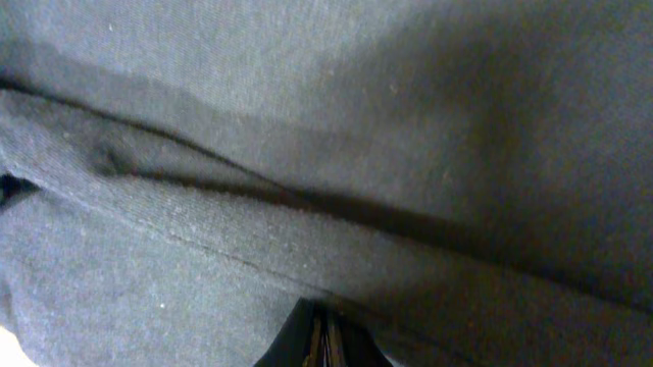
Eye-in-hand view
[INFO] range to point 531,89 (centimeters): 7.4
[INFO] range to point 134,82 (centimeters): 10.4
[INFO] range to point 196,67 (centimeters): 9.7
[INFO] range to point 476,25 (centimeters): 7.5
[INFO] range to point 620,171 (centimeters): 7.3
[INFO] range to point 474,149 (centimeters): 8.0
